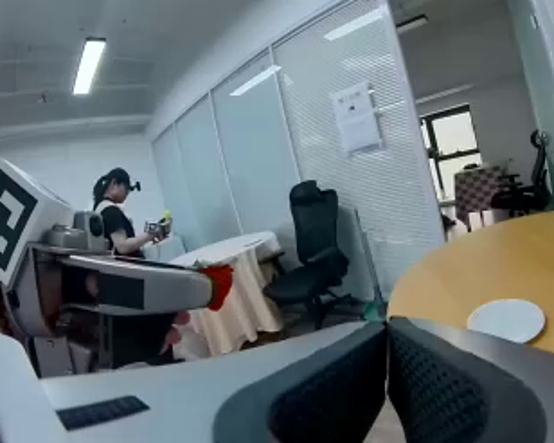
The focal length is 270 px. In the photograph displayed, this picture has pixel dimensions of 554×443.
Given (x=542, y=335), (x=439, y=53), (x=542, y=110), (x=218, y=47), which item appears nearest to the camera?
(x=542, y=335)

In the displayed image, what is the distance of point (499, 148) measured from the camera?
3013mm

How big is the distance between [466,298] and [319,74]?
6.337 feet

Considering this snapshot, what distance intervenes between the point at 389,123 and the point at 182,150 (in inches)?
120.82

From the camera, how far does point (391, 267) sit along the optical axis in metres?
1.90

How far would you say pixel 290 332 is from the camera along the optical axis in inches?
86.41

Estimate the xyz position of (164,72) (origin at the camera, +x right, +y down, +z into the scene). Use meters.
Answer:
(-1.779, -2.053, 3.855)

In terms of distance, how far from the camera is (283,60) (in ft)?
7.10

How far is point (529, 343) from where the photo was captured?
12.42 inches

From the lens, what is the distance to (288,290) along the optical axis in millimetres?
1903

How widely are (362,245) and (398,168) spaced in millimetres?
653

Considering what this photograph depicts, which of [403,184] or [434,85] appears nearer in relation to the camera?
[403,184]

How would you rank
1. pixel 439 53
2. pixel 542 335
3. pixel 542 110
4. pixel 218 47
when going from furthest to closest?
pixel 439 53, pixel 218 47, pixel 542 110, pixel 542 335

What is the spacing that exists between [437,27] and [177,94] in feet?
13.12

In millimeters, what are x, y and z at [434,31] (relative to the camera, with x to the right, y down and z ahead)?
(2204, -2990, 3101)

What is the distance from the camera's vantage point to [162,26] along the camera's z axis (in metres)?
3.05

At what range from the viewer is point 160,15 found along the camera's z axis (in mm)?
2849

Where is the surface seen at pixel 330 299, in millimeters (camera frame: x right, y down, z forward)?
(388, 622, 2136)

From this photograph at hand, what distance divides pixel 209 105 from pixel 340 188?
6.541 feet

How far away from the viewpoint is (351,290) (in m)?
2.20

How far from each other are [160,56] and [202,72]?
117.3 cm

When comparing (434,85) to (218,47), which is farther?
(434,85)

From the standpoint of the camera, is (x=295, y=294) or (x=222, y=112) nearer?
(x=295, y=294)
